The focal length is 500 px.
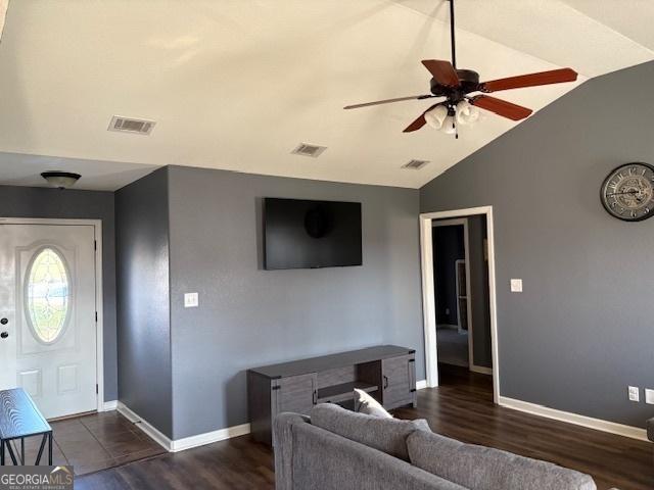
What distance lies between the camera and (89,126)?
354 centimetres

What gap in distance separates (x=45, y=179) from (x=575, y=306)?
16.2 ft

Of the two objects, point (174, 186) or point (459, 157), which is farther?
point (459, 157)

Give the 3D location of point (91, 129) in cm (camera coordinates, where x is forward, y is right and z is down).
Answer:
(358, -168, -83)

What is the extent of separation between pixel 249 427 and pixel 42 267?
2.69 meters

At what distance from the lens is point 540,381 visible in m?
4.87

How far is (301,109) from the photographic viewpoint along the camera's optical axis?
397cm

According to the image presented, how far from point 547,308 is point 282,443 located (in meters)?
3.19

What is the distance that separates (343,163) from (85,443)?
11.5 ft

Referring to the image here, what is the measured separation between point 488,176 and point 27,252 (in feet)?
15.7

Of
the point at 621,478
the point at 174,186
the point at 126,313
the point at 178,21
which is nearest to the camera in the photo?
the point at 178,21

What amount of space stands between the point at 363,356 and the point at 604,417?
7.19 feet

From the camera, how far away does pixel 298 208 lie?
192 inches

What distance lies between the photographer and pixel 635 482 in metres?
3.39

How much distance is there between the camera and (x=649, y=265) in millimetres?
4129

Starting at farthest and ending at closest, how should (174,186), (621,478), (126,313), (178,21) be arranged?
(126,313)
(174,186)
(621,478)
(178,21)

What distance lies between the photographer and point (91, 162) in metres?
4.05

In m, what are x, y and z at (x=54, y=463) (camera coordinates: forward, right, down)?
(3.94, -2.13, 1.72)

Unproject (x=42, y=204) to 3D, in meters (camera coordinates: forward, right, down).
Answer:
(5.13, -2.91, -0.41)

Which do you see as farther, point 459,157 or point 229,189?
point 459,157

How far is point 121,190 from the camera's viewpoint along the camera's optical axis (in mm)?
5363

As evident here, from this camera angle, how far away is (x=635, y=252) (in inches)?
165

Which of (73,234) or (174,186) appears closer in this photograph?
(174,186)
